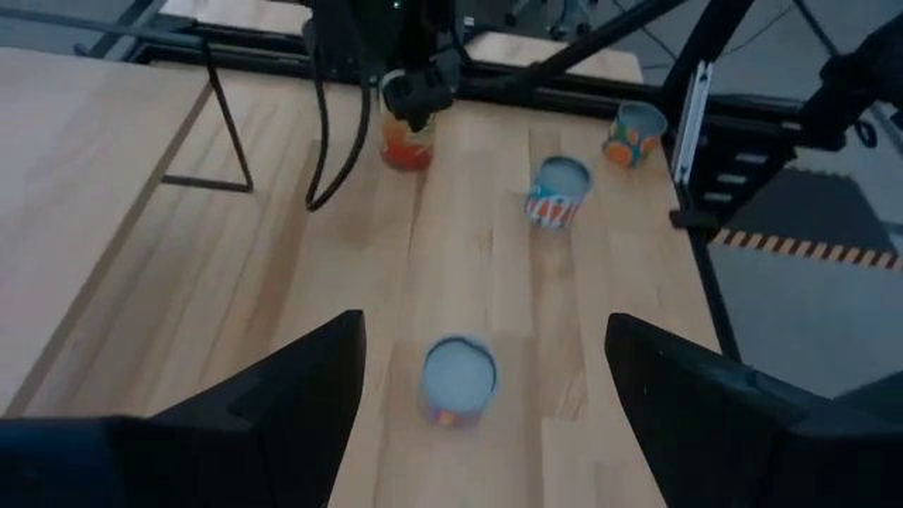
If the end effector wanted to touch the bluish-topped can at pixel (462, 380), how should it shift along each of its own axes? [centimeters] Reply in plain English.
It needs 0.5 centimetres to the left, 16.6 centimetres down and 22.0 centimetres forward.
